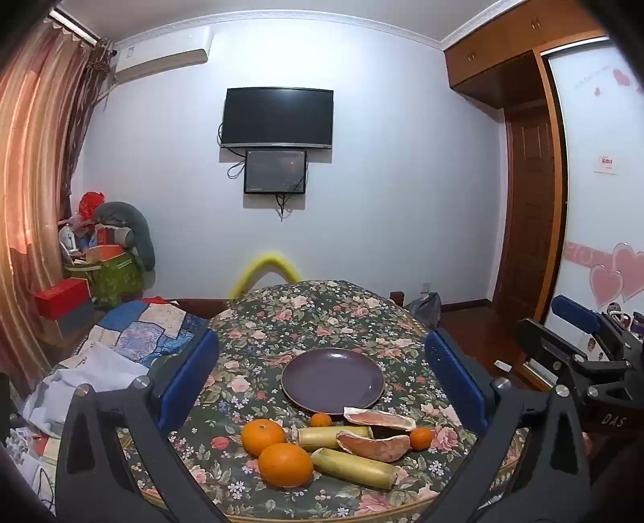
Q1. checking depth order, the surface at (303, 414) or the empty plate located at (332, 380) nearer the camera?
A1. the surface at (303, 414)

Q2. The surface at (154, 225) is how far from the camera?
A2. 1.45 m

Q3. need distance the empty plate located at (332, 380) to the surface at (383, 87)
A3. 1.91 m

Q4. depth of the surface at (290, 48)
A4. 1.32 m

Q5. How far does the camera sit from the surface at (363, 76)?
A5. 1.46 m

